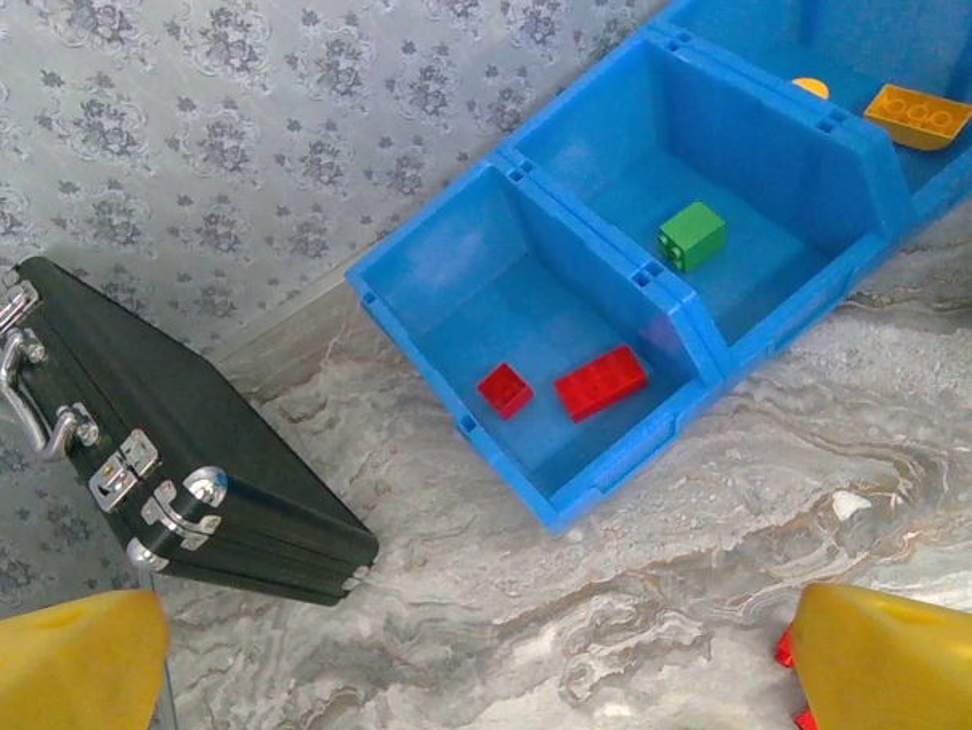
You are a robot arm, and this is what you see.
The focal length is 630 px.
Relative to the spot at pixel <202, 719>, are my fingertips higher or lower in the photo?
Higher
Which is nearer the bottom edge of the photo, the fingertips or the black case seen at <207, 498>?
The fingertips
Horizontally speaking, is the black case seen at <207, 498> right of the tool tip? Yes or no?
No
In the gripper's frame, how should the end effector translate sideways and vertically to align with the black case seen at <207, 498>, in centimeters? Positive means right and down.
-13.7, 12.0
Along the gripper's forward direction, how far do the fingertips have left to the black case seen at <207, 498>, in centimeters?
19.6
